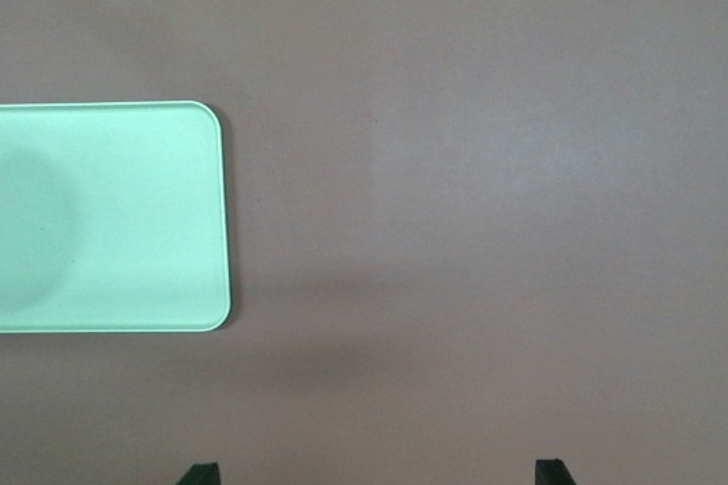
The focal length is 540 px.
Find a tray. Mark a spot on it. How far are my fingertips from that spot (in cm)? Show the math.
Where the fingertips would meet: at (379, 469), depth ≈ 16.4 cm
Tray: at (99, 221), depth ≈ 62.4 cm
Forward = object depth − fingertip depth = 62.4 − 16.4 = 46.0 cm
Right of the fingertips ≈ -35.9 cm
Down from the fingertips ≈ -12.3 cm
Straight-line distance = √(forward² + right² + down²) = √(46.0² + (-35.9)² + (-12.3)²) = 59.6 cm
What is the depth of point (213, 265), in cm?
62.8
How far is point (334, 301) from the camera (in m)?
0.63
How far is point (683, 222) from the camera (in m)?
0.61
